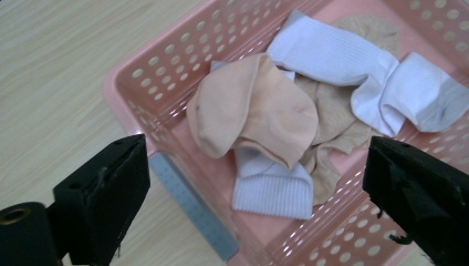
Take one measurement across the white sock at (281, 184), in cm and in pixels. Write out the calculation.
Real size ≈ 6.7 cm
Endpoints: (236, 178), (312, 188)
Apparent size = √((312 - 236)² + (188 - 178)²) = 77 px
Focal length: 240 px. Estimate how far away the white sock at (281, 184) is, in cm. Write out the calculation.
Depth = focal length · real size / apparent size = 240 · 6.7 / 77 = 20.9 cm
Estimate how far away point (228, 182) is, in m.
0.229
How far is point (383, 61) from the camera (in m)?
0.234
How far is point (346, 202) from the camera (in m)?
0.225
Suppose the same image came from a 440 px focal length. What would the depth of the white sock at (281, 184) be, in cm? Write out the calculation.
Depth = focal length · real size / apparent size = 440 · 6.7 / 77 = 38.3 cm
